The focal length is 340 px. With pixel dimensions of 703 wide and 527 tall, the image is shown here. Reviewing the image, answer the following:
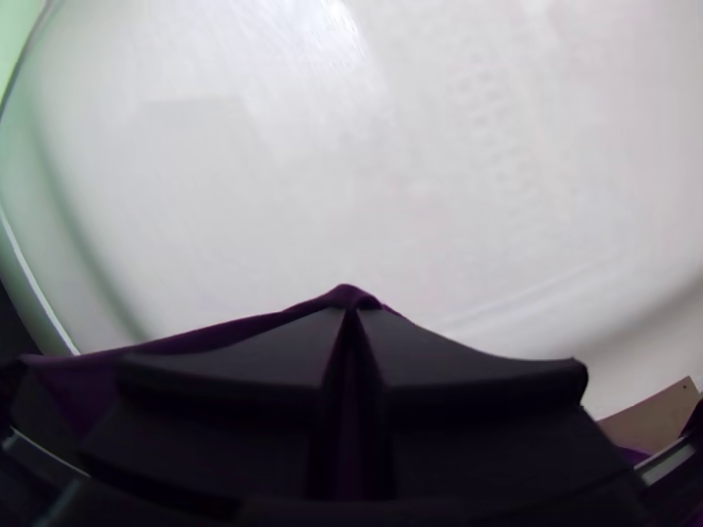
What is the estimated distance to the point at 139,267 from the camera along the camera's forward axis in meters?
0.599

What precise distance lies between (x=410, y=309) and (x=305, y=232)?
19.6 cm

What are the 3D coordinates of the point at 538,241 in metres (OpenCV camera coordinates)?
(0.259, -0.024, 0.414)

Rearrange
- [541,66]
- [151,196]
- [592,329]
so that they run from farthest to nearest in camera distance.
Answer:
1. [151,196]
2. [592,329]
3. [541,66]

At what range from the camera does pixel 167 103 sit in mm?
423

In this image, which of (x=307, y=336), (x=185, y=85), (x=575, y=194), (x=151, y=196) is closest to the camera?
(x=307, y=336)

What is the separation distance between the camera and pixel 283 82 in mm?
381

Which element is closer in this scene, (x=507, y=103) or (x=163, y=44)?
(x=507, y=103)

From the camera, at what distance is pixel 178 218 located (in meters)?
0.517

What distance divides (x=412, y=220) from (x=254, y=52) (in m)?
0.313

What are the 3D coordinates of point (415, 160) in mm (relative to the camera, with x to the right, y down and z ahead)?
(80, -128, 400)

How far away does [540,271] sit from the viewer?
1.423ft

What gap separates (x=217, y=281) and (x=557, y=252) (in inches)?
21.68

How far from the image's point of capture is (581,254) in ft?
1.335

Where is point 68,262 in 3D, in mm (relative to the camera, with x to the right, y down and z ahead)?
(-765, 25, 670)

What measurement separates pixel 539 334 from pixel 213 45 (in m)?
0.668

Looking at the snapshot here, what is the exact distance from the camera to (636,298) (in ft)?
1.361

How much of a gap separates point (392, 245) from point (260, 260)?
211mm

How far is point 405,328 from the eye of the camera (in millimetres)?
76

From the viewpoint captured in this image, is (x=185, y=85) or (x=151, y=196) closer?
(x=185, y=85)

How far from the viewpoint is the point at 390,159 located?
406mm

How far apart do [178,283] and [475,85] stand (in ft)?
1.973

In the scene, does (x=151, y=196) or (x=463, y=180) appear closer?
(x=463, y=180)
